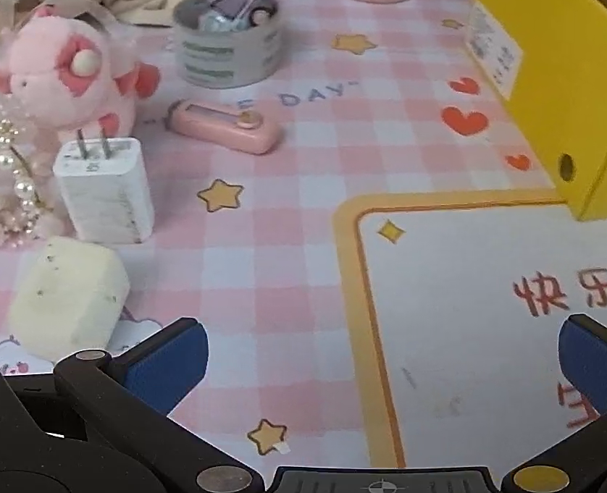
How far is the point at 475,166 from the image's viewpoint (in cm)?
32.9

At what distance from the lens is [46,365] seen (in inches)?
9.19

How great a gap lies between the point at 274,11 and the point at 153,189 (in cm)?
16.2

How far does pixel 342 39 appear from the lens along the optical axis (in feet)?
1.41

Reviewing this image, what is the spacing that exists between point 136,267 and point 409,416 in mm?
152

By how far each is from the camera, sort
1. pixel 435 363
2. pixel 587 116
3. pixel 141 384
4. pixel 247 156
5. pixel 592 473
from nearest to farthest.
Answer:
pixel 592 473 → pixel 141 384 → pixel 435 363 → pixel 587 116 → pixel 247 156

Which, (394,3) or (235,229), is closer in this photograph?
(235,229)

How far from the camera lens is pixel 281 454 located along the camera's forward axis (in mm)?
212

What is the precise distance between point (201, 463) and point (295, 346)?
178 mm

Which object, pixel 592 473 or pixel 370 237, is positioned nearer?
pixel 592 473

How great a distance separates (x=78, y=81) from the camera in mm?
250

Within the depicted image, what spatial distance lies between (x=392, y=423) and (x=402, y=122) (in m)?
0.21

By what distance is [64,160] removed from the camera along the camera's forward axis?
0.25 m

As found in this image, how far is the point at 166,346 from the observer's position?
0.407ft

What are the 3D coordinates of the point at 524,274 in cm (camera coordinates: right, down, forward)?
(11.7, 1.7, 27.3)

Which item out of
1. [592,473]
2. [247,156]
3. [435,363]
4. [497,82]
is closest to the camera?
[592,473]

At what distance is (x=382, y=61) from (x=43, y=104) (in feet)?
0.88

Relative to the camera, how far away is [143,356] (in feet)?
0.38

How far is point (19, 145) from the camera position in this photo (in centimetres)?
25.0

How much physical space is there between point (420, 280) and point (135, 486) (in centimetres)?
22.4

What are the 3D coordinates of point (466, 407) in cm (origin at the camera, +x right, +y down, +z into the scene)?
(7.0, 7.3, 22.5)

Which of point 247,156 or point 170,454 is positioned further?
point 247,156

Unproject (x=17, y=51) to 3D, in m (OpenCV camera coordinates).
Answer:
(-0.148, -0.092, 0.234)
